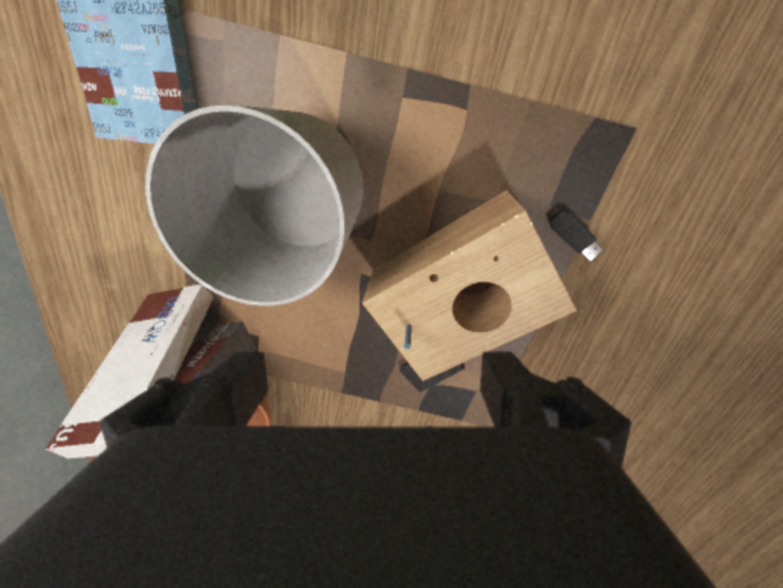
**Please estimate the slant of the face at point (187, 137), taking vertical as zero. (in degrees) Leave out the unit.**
2

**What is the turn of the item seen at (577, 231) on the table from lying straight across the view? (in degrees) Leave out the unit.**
39

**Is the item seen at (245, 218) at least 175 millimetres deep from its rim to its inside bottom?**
nope

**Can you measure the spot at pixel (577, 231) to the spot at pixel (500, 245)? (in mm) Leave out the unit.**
86

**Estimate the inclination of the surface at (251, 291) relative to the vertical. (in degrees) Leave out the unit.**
2

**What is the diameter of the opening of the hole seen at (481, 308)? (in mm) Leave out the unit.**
43

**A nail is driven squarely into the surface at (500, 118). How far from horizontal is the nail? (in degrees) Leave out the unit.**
90

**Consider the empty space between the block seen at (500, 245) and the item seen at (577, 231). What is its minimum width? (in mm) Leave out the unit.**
16

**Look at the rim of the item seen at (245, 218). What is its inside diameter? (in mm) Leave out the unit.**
110

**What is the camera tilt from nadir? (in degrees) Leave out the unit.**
28

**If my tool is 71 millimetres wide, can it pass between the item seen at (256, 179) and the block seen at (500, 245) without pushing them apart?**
nope

